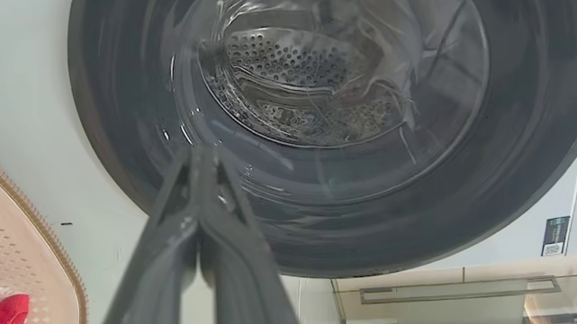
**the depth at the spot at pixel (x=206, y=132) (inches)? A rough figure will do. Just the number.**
19

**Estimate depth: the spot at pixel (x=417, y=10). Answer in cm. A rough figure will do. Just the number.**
42

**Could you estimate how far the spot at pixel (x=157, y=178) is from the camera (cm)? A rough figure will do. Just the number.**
47

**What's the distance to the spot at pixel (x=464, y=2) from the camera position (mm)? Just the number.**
393

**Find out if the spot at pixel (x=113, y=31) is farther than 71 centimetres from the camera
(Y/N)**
N

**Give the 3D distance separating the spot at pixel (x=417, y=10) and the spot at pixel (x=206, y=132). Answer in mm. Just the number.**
243

